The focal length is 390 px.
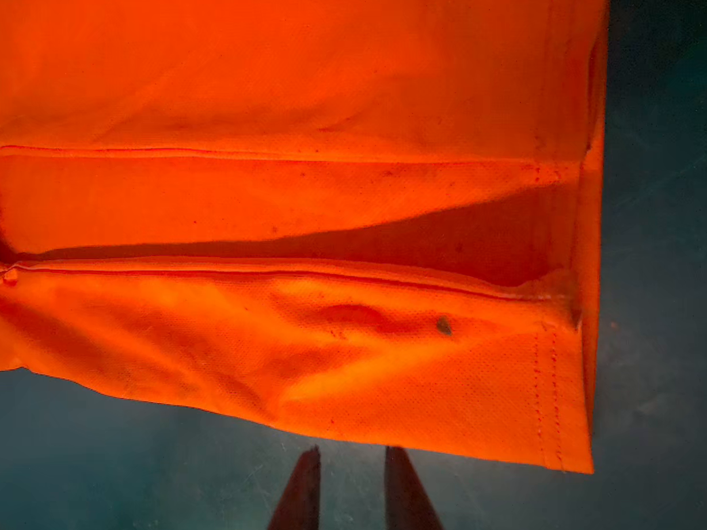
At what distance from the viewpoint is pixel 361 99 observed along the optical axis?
0.505 ft

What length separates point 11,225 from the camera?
265mm

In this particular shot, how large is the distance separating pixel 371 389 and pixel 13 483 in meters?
0.460

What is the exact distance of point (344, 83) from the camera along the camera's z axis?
15.5cm

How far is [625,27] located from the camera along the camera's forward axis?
0.413 feet

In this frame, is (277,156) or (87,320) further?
(87,320)

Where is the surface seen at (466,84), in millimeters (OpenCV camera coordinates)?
(41, -61, 140)

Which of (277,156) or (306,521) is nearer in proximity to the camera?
(306,521)

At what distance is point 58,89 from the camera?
0.207m

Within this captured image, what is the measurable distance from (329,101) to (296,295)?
0.083 metres

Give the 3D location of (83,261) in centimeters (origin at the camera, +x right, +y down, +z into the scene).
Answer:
(-17.3, -0.2, 24.4)

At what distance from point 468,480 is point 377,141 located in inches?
6.49

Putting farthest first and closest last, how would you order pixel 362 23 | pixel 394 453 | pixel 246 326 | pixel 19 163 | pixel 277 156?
pixel 19 163, pixel 246 326, pixel 277 156, pixel 362 23, pixel 394 453

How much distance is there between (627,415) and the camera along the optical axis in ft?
0.541

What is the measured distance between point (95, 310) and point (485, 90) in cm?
26.0

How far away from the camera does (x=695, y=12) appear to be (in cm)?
11.9

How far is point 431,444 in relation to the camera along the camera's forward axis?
0.179m

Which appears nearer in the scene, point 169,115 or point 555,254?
point 555,254

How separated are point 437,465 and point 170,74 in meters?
0.228

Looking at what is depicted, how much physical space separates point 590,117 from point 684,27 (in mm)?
35

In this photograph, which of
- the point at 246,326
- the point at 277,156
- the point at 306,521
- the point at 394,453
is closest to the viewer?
the point at 306,521

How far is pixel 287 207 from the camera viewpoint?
0.609 ft

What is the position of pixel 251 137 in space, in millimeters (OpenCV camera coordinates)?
(-45, -53, 169)
